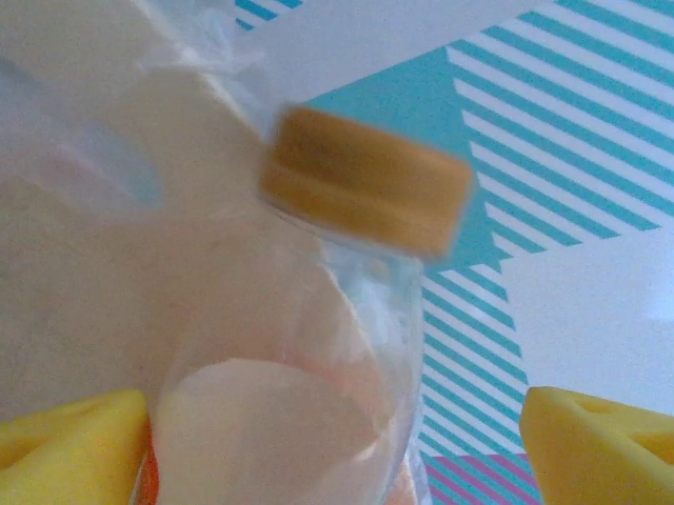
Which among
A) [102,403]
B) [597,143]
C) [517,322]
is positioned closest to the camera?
[102,403]

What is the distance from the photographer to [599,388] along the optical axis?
0.165 meters

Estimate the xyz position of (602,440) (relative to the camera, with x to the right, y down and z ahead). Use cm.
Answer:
(4.5, 3.1, 6.7)

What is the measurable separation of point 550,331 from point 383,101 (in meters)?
0.116

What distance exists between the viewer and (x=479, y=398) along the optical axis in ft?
0.597

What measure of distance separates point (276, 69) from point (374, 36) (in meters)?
0.045

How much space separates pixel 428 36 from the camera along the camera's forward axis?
160mm

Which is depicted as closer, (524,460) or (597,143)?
(597,143)

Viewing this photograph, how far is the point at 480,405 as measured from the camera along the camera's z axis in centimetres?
18.2

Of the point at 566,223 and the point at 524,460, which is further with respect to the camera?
the point at 524,460

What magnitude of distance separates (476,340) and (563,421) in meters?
0.102

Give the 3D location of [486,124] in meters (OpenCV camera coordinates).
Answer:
(0.060, -0.050, 0.159)

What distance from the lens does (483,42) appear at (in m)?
0.154

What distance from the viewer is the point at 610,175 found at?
0.488ft

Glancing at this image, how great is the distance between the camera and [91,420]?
74 mm

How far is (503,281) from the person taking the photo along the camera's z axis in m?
0.169

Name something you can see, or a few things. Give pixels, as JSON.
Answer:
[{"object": "orange-capped bottle", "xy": [284, 368]}]
